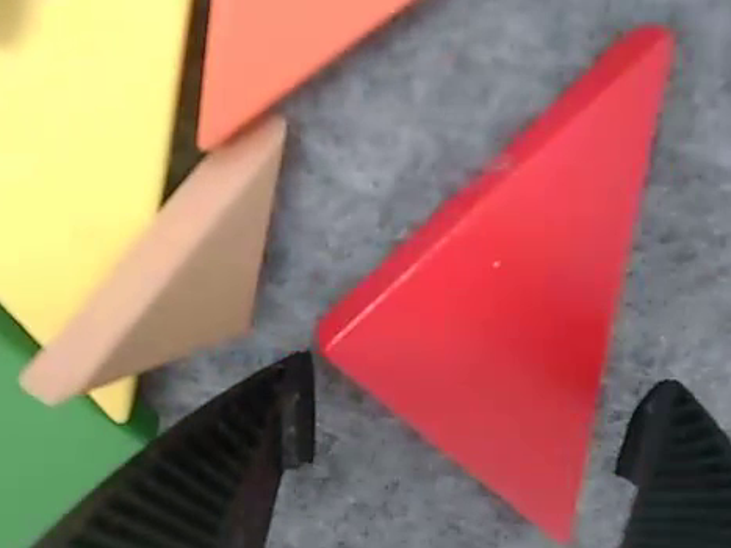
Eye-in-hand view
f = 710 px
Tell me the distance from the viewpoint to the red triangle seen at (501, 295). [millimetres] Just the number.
119
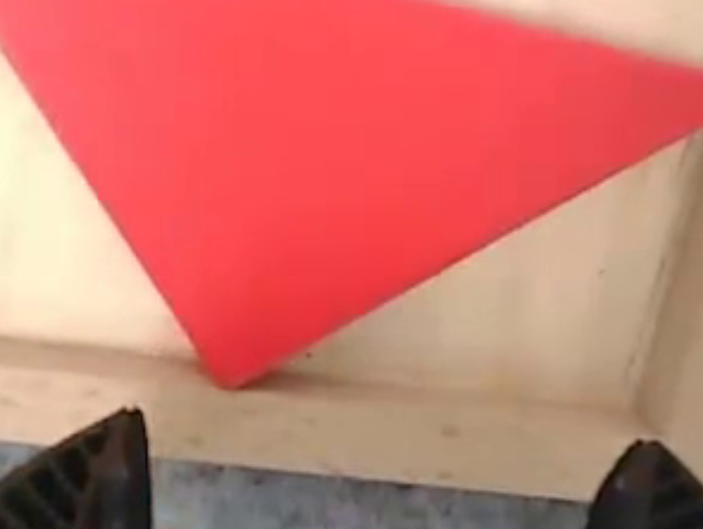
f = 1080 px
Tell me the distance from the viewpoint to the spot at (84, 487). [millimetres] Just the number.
107
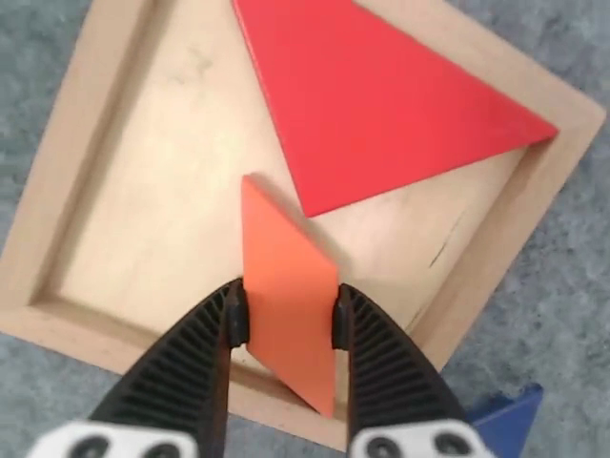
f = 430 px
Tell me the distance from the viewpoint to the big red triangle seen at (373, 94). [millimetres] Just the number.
107
